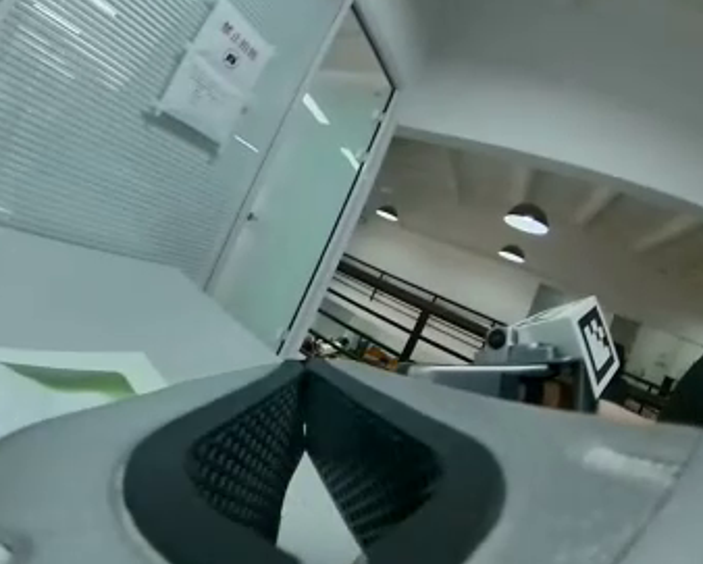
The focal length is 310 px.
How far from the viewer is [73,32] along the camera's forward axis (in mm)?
473

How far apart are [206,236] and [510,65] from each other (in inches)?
99.16

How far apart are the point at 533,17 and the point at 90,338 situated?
340.6 centimetres

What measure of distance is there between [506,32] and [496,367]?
303.0 centimetres

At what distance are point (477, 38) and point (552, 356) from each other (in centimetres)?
297.1

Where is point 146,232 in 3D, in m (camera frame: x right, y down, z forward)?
(-0.739, -0.154, 0.986)

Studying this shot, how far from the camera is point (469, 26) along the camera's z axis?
2.134 metres

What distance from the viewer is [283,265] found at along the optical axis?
1903 millimetres

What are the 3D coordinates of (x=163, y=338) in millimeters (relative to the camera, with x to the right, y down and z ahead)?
(-404, 139, 626)

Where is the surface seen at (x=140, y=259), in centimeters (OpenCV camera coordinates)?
(-77.4, -5.5, 101.1)

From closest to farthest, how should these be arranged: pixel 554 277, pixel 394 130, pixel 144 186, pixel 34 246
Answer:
pixel 34 246, pixel 144 186, pixel 394 130, pixel 554 277

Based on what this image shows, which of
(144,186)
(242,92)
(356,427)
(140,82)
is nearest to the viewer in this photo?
(356,427)

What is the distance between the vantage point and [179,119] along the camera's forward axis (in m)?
0.890

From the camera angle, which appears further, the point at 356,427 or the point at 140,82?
the point at 140,82

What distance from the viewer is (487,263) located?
6.058m

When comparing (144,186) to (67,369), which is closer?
(67,369)

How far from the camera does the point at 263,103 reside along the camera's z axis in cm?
116.2

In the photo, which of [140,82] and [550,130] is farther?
[550,130]

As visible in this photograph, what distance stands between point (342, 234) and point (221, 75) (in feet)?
4.701

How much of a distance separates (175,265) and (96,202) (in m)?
0.423

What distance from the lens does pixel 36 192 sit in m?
0.607

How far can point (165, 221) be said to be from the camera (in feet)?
3.388

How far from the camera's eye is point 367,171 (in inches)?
86.41
